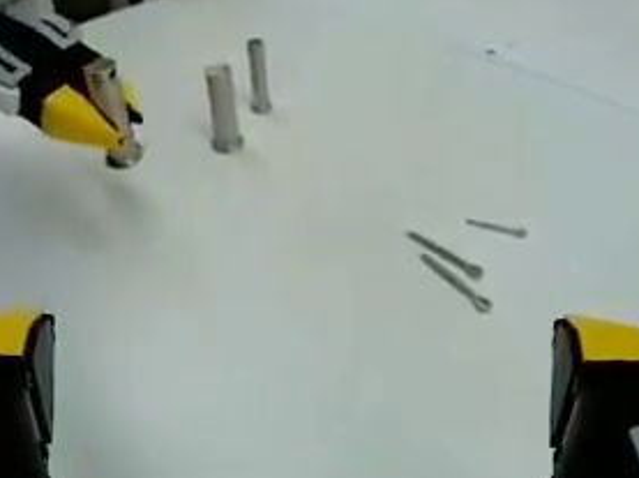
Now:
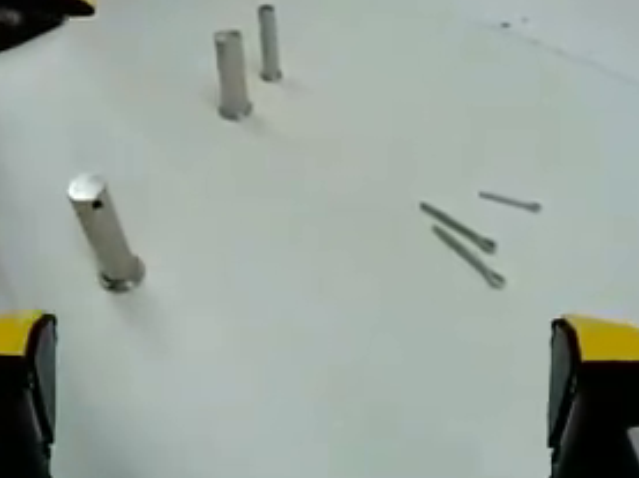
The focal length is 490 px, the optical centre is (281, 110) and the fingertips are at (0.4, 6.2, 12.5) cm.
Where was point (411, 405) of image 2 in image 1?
[402, 425]
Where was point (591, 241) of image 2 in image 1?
[576, 263]
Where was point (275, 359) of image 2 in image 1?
[268, 382]
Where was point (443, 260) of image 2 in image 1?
[431, 287]
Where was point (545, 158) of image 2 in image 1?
[530, 183]
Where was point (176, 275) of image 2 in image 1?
[170, 303]
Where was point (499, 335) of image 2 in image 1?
[488, 357]
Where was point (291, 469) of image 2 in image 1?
out of view
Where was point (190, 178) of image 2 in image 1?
[182, 211]
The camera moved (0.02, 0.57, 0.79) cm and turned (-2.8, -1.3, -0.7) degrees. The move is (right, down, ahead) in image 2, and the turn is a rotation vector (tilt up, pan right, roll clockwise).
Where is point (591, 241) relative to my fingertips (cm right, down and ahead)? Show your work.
Match in image 1: (576, 263)
Lens distortion: too large to triangulate
Depth by eye: about 23.8 cm
Right of the camera: about 18.2 cm
Down from the camera: about 7.7 cm
Offset = (right, down, depth) - fingertips = (18.2, 7.7, 23.8) - (0.4, 6.2, 12.5) = (17.8, 1.5, 11.3) cm
If I closed now, would that point be between the fingertips? no
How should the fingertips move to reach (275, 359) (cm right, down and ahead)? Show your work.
Match in image 1: (268, 382)
Lens distortion: too large to triangulate
Depth by eye: about 20.0 cm
Right of the camera: about -0.3 cm
Down from the camera: about 11.2 cm
Offset = (right, down, depth) - fingertips = (-0.3, 11.2, 20.0) - (0.4, 6.2, 12.5) = (-0.7, 5.0, 7.5) cm
If I closed now, would that point be between the fingertips? no
